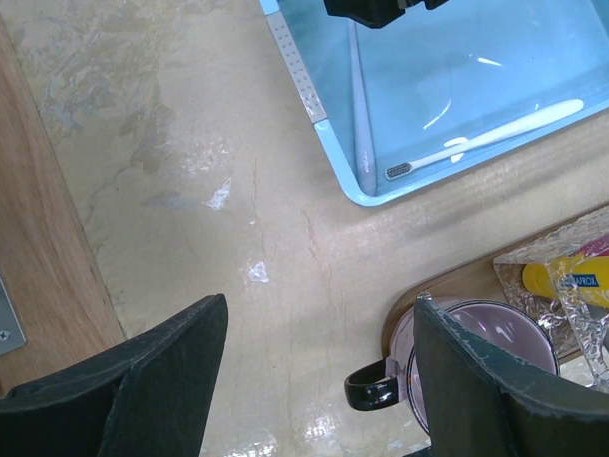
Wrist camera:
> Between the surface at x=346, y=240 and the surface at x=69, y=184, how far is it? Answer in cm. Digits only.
23.4
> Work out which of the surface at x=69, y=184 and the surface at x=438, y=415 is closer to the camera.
surface at x=438, y=415
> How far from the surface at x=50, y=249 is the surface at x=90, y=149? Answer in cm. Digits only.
8.7
